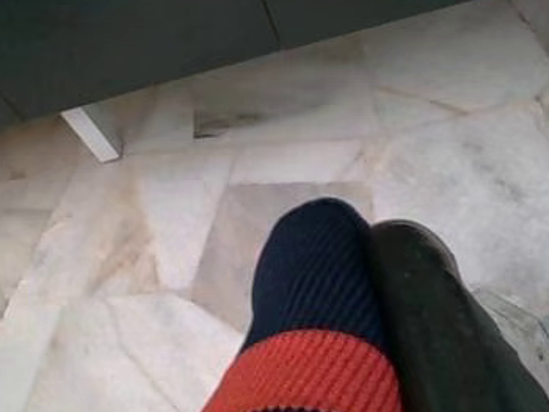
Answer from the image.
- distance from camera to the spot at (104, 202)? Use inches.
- Approx. 41.4 inches
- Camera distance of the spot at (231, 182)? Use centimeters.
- Approx. 99.1 centimeters
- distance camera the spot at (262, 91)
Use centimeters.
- Approx. 107.9 centimeters
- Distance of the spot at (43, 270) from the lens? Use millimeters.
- Approx. 1016 millimeters
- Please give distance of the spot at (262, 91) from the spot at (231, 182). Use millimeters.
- Approx. 185 millimeters
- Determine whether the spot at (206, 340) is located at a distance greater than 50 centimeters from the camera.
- Yep
